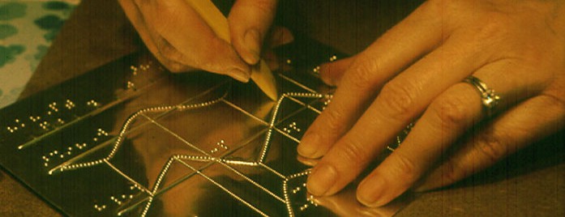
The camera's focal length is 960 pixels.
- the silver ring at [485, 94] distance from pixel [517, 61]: 26 mm
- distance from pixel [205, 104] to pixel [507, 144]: 166 mm
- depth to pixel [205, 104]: 532 mm
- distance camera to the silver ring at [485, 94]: 453 mm
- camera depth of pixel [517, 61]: 463 mm
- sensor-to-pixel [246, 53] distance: 513 mm
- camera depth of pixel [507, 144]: 473 mm
